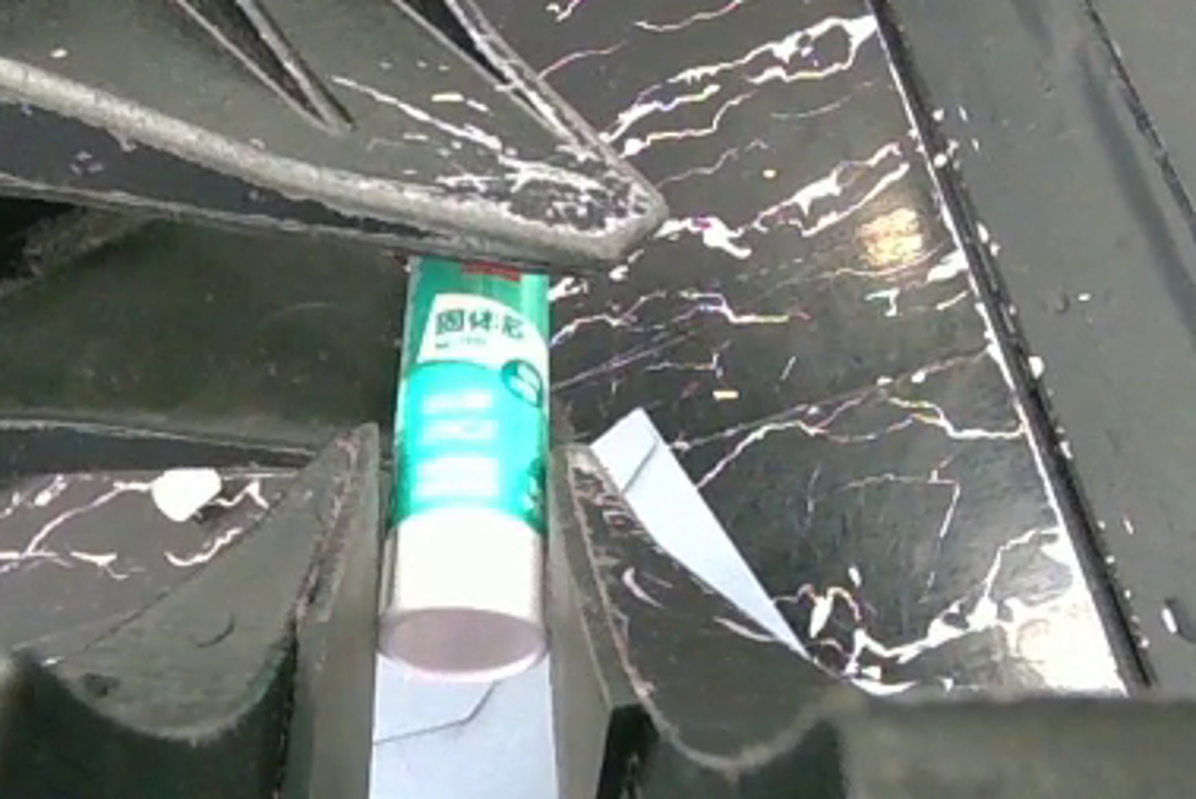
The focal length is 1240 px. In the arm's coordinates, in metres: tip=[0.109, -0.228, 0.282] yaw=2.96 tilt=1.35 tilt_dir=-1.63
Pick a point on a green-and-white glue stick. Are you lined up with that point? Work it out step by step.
Green-and-white glue stick: at (462, 614)
Spot straight below the gripper: (475, 477)
Gap right in the picture ≈ 0.003 m
Gap up in the picture ≈ -0.019 m
Picture right, in the arm's axes = (cos(yaw), sin(yaw)) = (cos(2.96), sin(2.96)) = (-0.984, 0.181)
Picture up, in the arm's axes = (-sin(yaw), cos(yaw)) = (-0.181, -0.984)
Move = gap right * picture right + gap up * picture up = 0.003 * (-0.984, 0.181) + (-0.019) * (-0.181, -0.984) = (0.000, 0.019) m
New position = tip + move = (0.109, -0.228) + (0.000, 0.019) = (0.109, -0.209) m
Length of the move = sqrt(0.000^2 + 0.019^2) = 0.019 m
Lined up (within 0.02 m)? 0.019 < 0.02, so yes
